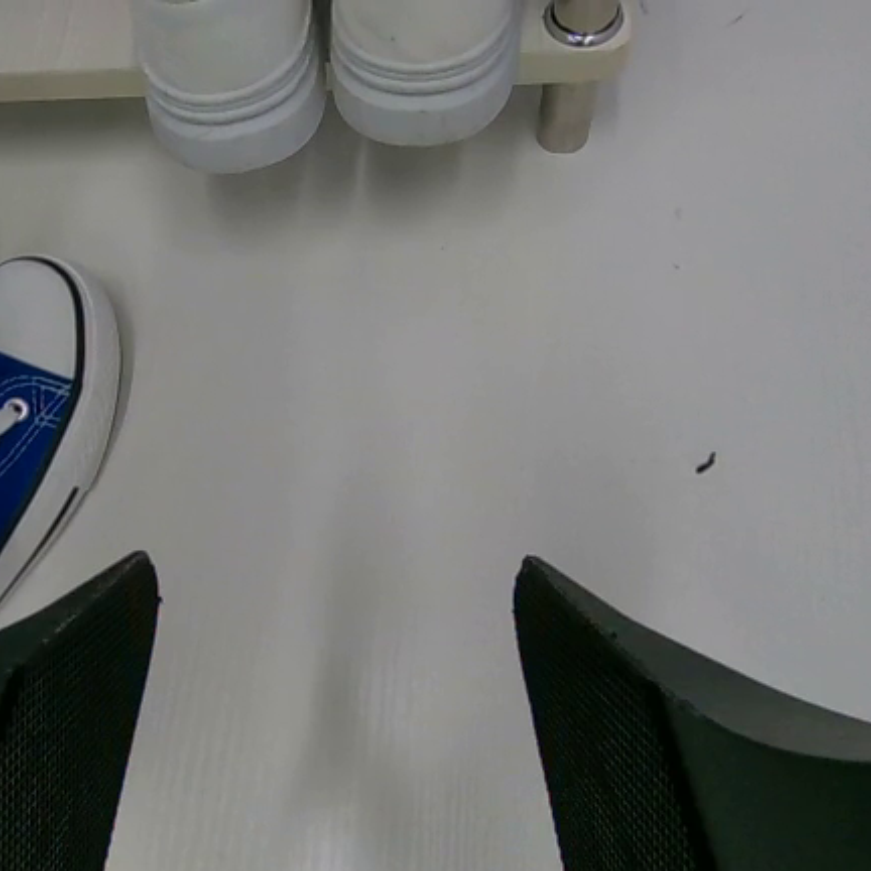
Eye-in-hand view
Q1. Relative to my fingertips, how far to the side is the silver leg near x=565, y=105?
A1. Right: 9.7cm

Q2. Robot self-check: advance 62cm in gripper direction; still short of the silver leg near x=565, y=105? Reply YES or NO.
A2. NO

